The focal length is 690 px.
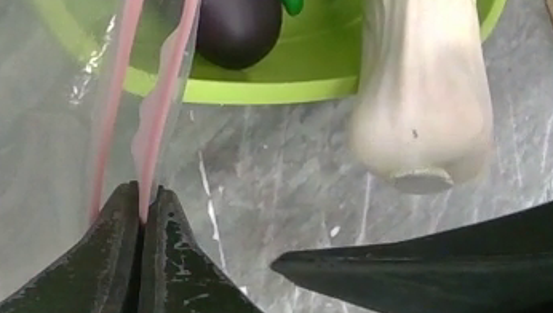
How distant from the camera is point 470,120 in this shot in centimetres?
25.8

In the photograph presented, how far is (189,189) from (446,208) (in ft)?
0.748

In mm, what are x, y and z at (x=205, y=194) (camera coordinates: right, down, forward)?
(-38, 19, 357)

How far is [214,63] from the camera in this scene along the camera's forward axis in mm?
287

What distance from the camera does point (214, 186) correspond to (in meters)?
0.361

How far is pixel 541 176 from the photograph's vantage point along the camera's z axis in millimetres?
595

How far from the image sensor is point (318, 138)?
1.343 feet

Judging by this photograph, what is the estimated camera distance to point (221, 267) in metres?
0.374

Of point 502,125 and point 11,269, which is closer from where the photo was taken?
point 11,269

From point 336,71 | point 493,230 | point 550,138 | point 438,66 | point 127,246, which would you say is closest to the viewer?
point 127,246

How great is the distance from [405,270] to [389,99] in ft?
0.222

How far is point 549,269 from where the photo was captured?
8.29 inches

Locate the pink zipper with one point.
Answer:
(147, 5)

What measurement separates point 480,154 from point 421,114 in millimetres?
30

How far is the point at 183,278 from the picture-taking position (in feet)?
0.304

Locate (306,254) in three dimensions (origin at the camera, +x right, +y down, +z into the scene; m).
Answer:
(0.009, 0.032, 0.234)

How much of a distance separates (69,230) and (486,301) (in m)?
0.170

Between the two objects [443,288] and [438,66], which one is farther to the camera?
[438,66]
